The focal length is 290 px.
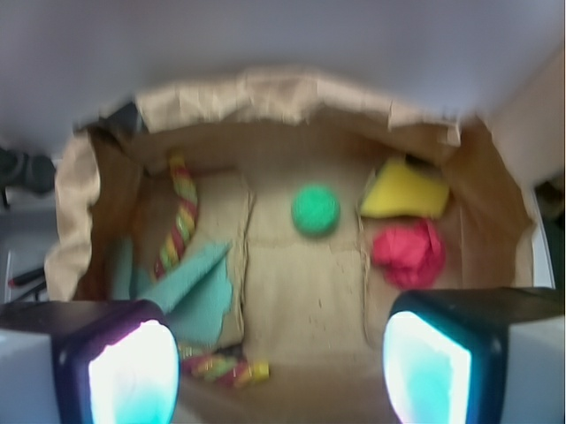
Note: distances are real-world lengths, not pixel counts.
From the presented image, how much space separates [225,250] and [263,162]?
3.62 inches

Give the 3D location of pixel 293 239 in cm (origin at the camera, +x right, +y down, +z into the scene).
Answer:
(2.2, 2.2, 26.8)

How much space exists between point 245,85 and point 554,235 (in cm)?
31.9

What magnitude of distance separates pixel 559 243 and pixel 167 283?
1.178 ft

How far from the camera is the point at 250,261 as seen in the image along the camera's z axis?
264 millimetres

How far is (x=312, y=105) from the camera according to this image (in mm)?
178

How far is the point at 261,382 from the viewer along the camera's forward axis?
0.217 metres

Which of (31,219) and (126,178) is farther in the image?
(31,219)

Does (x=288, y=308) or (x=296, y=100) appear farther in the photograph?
(x=288, y=308)

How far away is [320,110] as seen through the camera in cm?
18.0

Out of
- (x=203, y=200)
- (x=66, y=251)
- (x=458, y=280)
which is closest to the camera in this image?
(x=66, y=251)

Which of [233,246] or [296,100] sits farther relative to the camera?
[233,246]

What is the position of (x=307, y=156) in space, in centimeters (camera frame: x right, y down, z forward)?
(3.6, -5.7, 27.9)

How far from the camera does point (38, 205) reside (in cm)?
30.8

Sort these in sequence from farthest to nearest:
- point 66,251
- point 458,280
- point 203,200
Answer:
point 203,200, point 458,280, point 66,251

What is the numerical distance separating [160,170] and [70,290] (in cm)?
15.1

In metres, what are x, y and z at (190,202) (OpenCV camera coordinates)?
(-0.070, -0.012, 0.260)

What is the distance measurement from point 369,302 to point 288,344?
7.5cm

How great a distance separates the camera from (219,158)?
0.923 feet

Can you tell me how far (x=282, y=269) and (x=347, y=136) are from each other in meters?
0.133

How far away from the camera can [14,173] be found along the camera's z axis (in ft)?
0.904

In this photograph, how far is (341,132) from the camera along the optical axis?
0.257m

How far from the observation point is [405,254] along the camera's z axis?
0.211 meters
